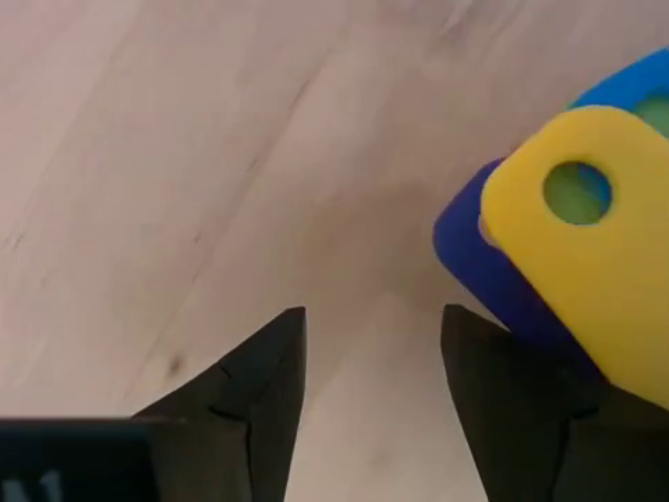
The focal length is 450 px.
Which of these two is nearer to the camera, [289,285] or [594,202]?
[594,202]

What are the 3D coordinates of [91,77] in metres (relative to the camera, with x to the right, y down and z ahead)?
(-0.061, -0.044, 0.113)

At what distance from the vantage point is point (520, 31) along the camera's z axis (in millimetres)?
126

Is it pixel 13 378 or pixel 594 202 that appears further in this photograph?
pixel 13 378

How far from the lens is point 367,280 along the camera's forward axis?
0.126 meters

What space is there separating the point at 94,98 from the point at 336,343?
90 mm

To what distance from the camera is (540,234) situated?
0.067 m

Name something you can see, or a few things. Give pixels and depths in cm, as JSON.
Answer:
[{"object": "yellow handle", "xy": [626, 279], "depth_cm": 6.4}]

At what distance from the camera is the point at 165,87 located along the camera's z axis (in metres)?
0.116

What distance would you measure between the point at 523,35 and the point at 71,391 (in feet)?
0.515

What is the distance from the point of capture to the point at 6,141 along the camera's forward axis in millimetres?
112

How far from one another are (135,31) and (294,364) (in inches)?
3.64

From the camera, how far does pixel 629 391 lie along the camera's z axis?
0.210 ft

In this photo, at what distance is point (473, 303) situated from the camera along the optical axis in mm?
130

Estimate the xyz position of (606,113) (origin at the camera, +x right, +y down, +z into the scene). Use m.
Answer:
(0.040, -0.020, 0.067)

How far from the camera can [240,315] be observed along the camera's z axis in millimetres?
123

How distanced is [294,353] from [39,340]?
76 millimetres
